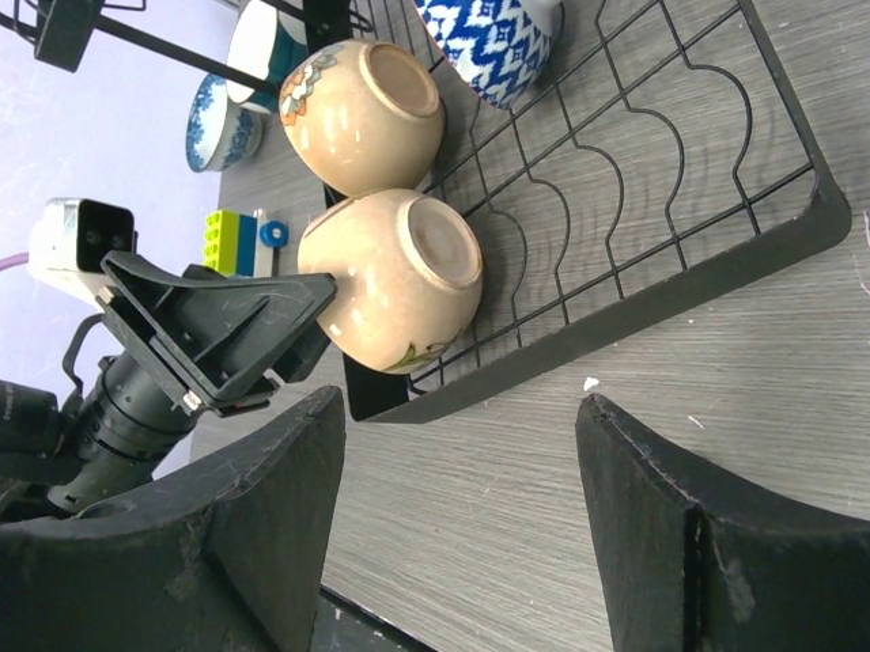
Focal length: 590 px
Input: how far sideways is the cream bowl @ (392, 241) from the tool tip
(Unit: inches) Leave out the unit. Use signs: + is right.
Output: -1.5
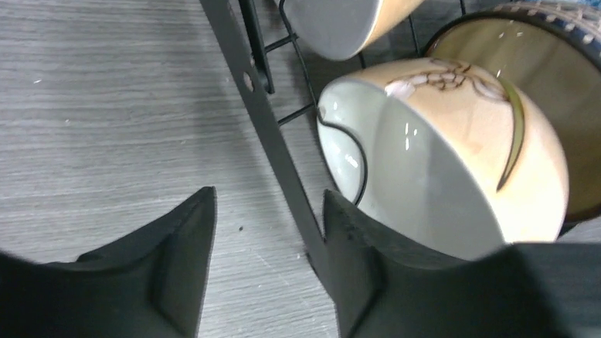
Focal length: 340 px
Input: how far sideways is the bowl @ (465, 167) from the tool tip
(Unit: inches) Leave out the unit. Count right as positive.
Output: 2.4
